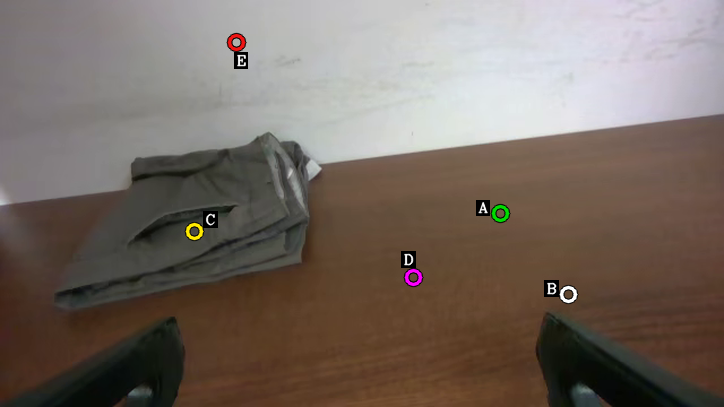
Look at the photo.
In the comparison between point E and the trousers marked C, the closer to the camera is the trousers marked C.
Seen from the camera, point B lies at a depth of 32.7 cm.
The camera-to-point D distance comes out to 36.7 cm.
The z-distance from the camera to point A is 45.2 cm.
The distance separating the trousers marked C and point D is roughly 24.2 cm.
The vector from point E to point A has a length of 42.7 cm.
